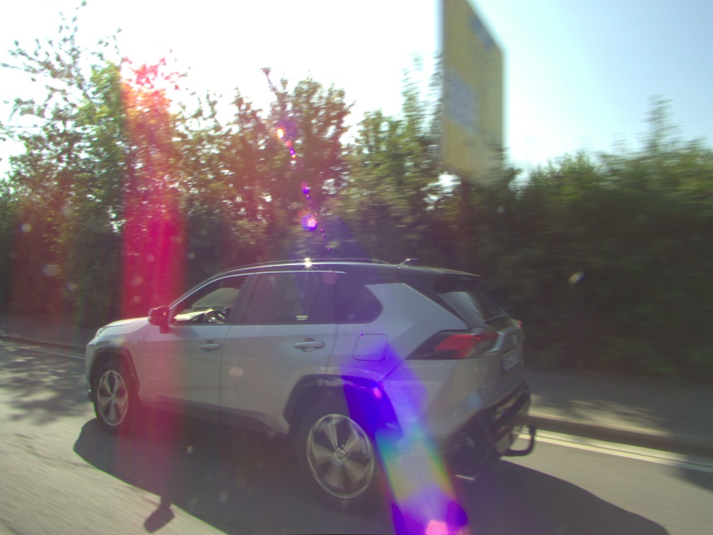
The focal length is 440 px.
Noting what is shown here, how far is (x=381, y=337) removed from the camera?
2.79m

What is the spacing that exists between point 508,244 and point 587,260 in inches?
48.6

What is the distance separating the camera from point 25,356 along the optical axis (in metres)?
8.86

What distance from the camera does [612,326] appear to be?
6.74 meters

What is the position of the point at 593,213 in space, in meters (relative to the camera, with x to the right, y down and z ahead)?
(3.63, -0.79, 6.90)

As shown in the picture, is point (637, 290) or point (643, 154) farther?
point (643, 154)

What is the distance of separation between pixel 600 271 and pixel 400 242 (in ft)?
10.9

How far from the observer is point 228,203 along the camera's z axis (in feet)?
47.0

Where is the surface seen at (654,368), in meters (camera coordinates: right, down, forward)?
(4.27, 1.40, 6.45)

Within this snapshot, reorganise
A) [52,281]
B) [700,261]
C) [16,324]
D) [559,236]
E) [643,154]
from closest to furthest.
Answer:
1. [700,261]
2. [559,236]
3. [643,154]
4. [16,324]
5. [52,281]

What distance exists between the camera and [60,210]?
1481 centimetres

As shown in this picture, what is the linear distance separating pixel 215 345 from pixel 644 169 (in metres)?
7.55

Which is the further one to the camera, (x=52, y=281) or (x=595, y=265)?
(x=52, y=281)

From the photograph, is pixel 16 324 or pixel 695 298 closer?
pixel 695 298

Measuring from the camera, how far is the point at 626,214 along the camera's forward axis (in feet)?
23.1

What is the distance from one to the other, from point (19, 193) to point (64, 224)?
26.2 feet

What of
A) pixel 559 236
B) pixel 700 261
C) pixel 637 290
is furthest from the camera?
pixel 559 236

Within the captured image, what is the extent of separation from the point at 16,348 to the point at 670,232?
13201mm

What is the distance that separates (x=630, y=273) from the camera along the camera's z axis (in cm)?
676

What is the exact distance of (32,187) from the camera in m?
15.0

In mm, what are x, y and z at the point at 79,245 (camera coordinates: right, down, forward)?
(-7545, -568, 11591)

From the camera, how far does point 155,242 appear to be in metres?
11.9

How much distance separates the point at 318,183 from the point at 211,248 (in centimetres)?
359
